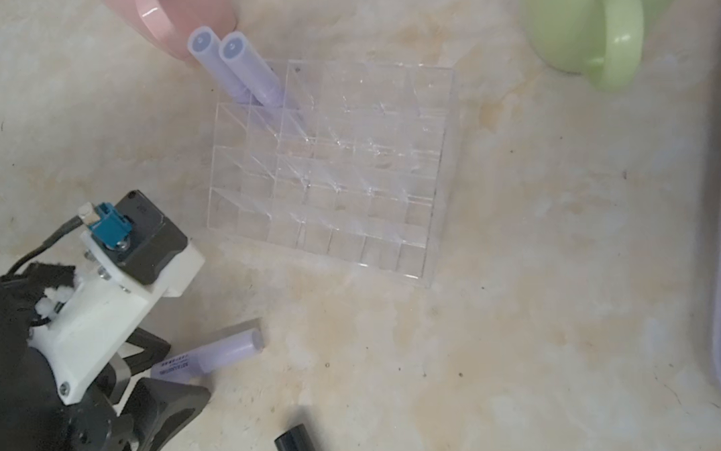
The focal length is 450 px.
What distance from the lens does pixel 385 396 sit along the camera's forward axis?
27.0 cm

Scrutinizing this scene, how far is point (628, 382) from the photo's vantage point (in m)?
0.243

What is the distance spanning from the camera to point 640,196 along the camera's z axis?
261mm

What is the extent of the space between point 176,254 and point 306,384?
120 mm

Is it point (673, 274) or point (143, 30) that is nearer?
point (673, 274)

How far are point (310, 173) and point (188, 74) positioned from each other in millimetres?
152

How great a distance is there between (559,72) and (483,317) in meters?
0.148

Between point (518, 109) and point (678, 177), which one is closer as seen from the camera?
point (678, 177)

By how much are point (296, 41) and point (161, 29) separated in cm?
10.9

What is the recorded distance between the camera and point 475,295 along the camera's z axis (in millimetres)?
271

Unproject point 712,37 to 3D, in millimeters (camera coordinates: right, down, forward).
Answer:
(196, -99, 270)

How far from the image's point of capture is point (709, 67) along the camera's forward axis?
267 mm

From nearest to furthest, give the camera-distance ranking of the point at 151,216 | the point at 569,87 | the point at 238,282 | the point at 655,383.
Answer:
the point at 151,216, the point at 655,383, the point at 569,87, the point at 238,282

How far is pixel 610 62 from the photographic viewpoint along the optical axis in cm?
20.3

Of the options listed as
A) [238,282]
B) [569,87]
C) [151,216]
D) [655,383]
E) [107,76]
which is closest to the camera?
[151,216]

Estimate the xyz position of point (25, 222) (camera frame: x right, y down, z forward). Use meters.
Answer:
(-0.305, -0.003, 0.383)

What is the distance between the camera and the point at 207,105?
358 mm

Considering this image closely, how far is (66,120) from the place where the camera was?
40.0cm

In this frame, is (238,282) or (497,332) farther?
(238,282)

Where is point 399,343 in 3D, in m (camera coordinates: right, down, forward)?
(0.022, 0.066, 0.276)

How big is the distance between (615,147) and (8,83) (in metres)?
0.548

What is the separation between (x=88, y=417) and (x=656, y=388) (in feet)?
0.898

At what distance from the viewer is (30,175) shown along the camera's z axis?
1.298 ft
